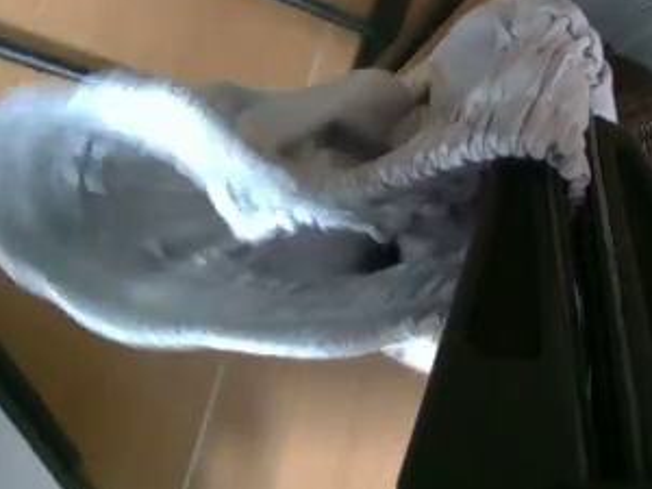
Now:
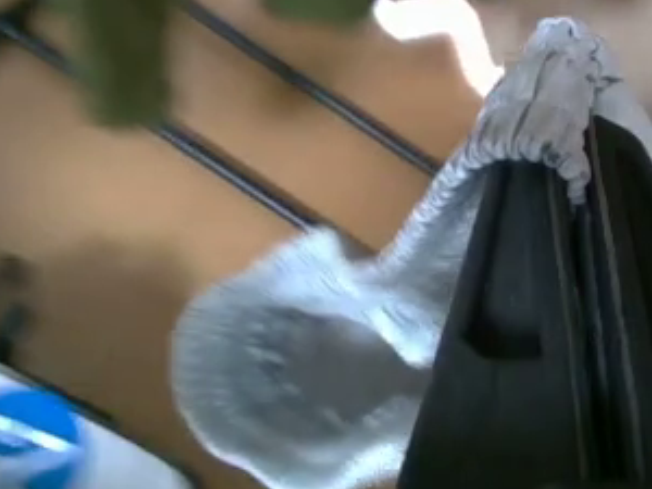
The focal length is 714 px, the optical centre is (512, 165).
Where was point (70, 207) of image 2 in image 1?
out of view
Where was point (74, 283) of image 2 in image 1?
out of view
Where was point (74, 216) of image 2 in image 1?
out of view
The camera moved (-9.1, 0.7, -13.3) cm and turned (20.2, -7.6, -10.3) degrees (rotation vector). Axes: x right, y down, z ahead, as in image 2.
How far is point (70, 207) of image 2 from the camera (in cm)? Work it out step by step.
Match in image 1: out of view, so can't triangulate
Depth by eye ≈ 76.9 cm
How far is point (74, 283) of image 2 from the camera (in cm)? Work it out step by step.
Match in image 1: out of view, so can't triangulate
Depth by eye ≈ 75.7 cm
